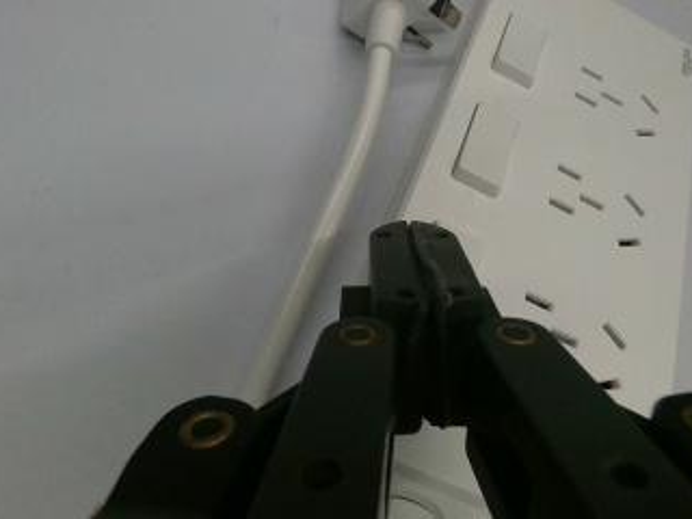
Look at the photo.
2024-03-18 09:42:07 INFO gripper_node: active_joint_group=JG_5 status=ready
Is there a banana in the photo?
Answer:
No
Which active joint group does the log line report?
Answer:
JG_5
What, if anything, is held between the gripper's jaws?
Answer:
Nothing
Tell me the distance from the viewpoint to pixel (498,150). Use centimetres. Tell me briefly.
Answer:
The z-distance from the camera to pixel (498,150) is 13.2cm.
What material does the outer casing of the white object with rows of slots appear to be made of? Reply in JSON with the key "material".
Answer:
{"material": "plastic"}
